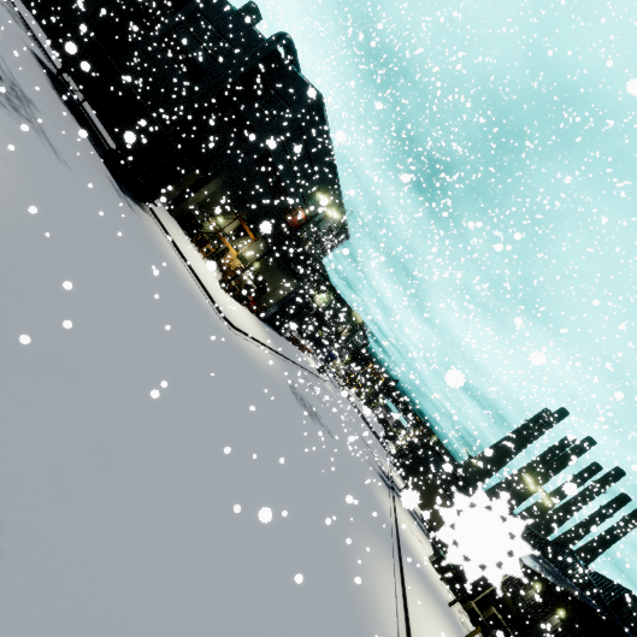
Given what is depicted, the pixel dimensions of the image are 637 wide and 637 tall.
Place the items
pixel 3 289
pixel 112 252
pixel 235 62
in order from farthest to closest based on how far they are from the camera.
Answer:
pixel 235 62, pixel 112 252, pixel 3 289

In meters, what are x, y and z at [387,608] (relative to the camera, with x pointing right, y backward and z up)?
(2.42, -13.73, -10.35)

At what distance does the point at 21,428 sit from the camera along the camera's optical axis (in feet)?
16.8

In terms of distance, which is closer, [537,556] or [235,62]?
[235,62]

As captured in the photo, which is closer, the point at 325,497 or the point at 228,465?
the point at 228,465

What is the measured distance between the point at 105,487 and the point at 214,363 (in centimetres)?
941

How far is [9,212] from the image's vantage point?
28.6 feet

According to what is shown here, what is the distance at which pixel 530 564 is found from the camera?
29.7 metres

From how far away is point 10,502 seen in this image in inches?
170

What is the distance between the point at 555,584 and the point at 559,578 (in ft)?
15.5

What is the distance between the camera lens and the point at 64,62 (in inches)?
983

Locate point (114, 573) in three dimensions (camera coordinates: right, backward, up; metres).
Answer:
(-2.68, -4.93, -3.35)

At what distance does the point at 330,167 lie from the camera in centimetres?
3789

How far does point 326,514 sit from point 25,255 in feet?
42.7

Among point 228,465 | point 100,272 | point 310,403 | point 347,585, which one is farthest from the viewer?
point 310,403

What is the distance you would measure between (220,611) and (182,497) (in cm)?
202

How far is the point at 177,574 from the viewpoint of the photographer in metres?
5.90

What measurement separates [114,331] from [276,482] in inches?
270

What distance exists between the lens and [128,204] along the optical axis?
20.4 meters

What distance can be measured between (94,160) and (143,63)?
20339 millimetres

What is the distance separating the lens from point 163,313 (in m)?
13.6

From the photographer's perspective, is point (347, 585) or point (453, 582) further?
point (453, 582)

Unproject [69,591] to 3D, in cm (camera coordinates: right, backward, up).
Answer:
(-285, -425, -312)
